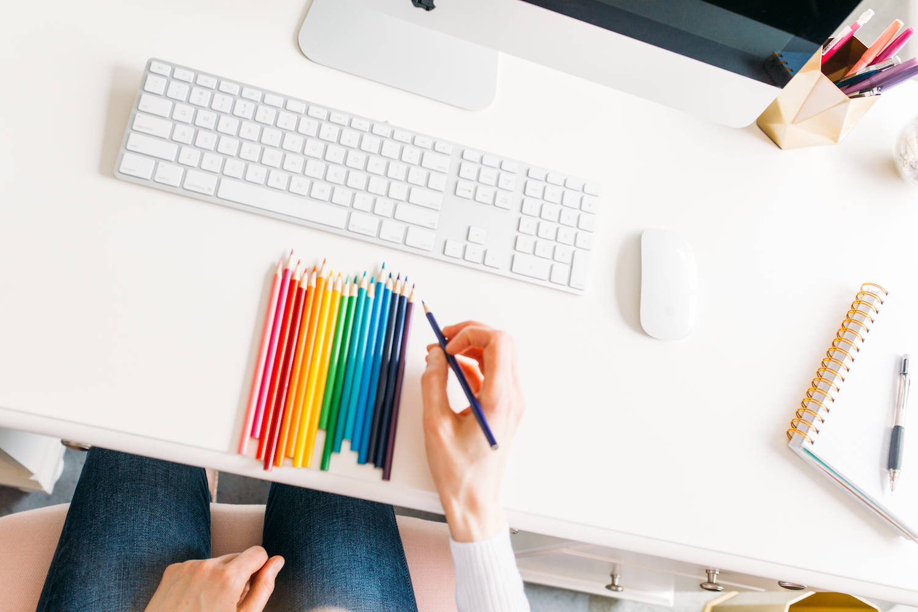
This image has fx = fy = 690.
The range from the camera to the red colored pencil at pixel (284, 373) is 593 mm.
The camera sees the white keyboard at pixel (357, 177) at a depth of 648 mm.
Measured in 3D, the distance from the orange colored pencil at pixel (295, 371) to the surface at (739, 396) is 431 mm.
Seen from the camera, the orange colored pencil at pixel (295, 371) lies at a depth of 595 mm.
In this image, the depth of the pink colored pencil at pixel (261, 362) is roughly 591 mm.
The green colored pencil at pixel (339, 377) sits 602 mm from the camera.
